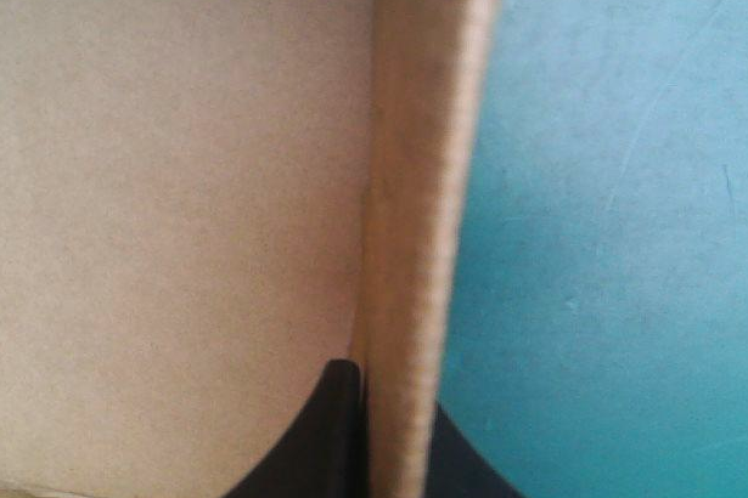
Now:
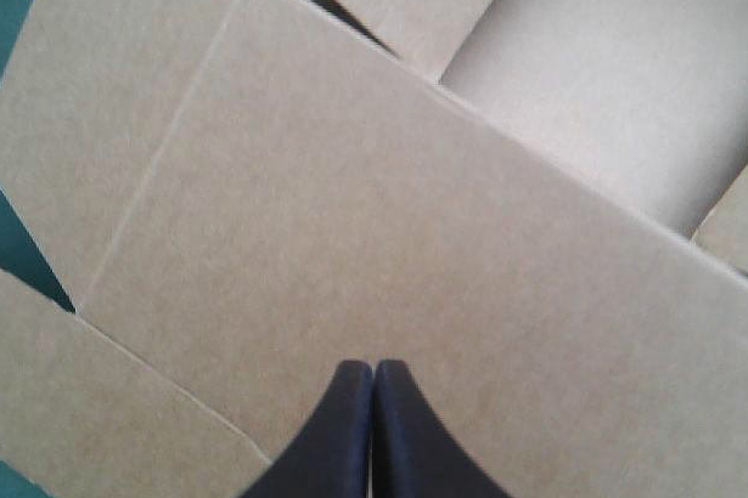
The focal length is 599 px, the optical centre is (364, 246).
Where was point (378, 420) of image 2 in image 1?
on the gripper
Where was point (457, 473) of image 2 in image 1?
on the gripper
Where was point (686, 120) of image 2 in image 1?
out of view
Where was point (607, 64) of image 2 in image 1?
out of view
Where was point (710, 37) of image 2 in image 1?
out of view
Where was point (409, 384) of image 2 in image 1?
on the gripper
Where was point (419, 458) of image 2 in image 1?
on the gripper
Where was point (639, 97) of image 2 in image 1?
out of view
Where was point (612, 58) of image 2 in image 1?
out of view
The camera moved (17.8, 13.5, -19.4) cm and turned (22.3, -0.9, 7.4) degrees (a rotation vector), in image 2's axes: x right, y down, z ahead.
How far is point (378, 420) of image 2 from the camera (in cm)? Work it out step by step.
In image 1: it moves with the camera, so can't triangulate
Depth by eye ≈ 9.8 cm
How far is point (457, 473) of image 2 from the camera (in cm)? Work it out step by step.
In image 1: it moves with the camera, so can't triangulate
Depth by eye ≈ 8.0 cm
